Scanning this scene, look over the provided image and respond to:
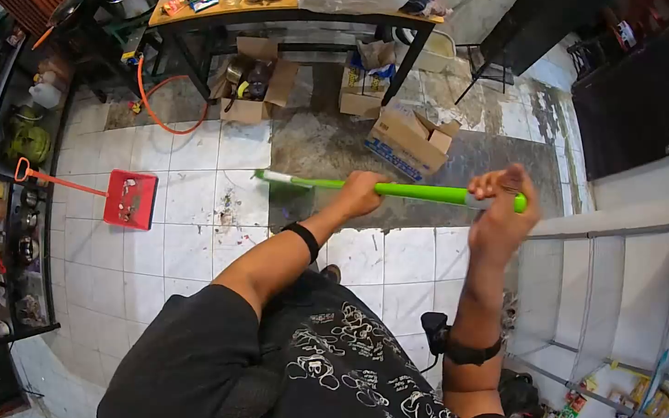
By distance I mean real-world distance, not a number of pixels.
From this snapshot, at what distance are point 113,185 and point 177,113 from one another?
573 mm

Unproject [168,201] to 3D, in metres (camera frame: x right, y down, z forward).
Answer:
(-0.900, -0.038, 1.349)

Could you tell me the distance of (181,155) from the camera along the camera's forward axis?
1.395 meters

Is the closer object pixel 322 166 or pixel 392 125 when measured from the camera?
pixel 392 125

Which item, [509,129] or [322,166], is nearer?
[322,166]

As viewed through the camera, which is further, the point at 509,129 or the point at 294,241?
the point at 509,129

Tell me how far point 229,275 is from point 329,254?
111.0 cm

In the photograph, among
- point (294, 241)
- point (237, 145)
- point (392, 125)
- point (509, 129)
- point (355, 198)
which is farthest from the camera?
point (509, 129)

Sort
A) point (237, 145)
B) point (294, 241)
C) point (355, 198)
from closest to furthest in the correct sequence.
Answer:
point (294, 241) → point (355, 198) → point (237, 145)

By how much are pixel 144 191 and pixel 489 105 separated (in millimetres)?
2270

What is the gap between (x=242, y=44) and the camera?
119.5 centimetres

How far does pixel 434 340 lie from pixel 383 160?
1209 mm

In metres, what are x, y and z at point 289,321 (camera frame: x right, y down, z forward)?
(-0.068, 0.175, 0.412)

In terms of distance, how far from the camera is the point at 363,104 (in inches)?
54.53

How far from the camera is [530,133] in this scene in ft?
5.523

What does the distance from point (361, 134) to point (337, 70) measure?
1.506ft

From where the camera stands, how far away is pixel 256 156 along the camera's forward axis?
143.7 cm

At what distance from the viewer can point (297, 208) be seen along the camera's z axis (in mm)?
1427

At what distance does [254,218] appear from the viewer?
140.0cm

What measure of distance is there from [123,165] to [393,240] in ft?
5.383

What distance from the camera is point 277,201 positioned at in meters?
1.441

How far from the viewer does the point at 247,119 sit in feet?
4.683

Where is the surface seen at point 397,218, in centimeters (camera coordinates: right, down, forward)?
(33.7, 5.3, 150.1)
